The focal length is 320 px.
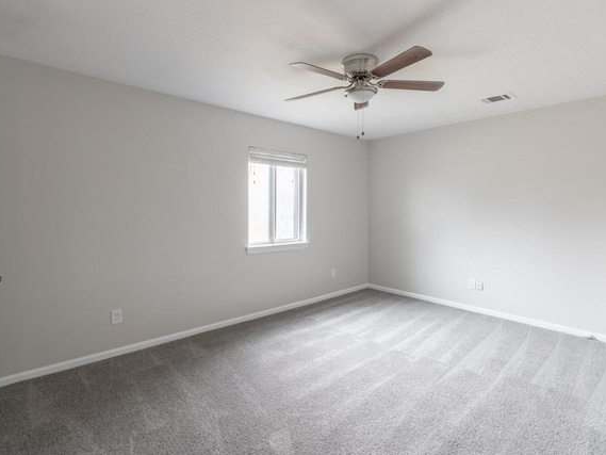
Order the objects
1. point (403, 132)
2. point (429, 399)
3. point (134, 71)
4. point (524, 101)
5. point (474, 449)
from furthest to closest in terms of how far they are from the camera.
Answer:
1. point (403, 132)
2. point (524, 101)
3. point (134, 71)
4. point (429, 399)
5. point (474, 449)

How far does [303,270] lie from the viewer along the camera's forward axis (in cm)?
433

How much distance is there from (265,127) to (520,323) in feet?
12.1

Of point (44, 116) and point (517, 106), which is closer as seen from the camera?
point (44, 116)

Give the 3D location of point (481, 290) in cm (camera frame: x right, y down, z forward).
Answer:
(221, 78, 393)

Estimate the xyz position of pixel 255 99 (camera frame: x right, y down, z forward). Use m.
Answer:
(-0.47, -1.27, 3.23)

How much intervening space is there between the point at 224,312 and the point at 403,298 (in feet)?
8.14

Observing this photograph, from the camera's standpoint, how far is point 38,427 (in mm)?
1963

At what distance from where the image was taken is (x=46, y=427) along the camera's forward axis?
1963 millimetres

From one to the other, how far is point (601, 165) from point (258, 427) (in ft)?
12.5

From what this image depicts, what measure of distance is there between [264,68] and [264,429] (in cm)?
250

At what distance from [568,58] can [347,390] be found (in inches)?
113

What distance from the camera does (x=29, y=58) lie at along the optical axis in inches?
95.0

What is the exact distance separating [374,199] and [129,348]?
374 cm

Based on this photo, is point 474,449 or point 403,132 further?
point 403,132

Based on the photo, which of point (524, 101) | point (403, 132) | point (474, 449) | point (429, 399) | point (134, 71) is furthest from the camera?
point (403, 132)

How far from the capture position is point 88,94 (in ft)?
8.90

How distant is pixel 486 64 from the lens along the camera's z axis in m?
2.42

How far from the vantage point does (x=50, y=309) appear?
2591mm

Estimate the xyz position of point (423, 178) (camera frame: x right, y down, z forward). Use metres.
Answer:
(1.68, -0.68, 4.45)

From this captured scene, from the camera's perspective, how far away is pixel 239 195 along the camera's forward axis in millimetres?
3662

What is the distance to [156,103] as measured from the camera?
3052mm

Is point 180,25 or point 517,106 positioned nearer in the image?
point 180,25
